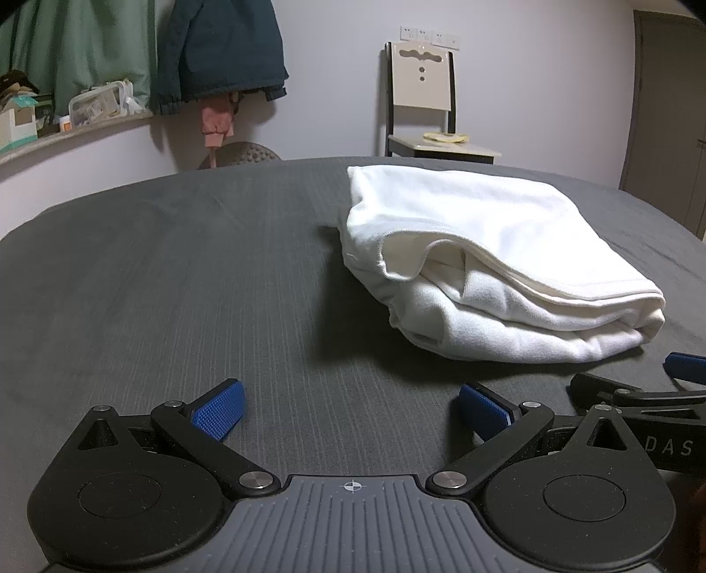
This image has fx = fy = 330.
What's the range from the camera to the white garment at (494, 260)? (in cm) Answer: 11.2cm
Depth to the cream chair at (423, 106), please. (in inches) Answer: 55.3in
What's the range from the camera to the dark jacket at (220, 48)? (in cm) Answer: 82.2cm
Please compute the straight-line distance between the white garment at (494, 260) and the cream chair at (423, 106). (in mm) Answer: 1674mm
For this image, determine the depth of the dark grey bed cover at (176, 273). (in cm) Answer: 21.8cm
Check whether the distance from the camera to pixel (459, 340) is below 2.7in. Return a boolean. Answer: False
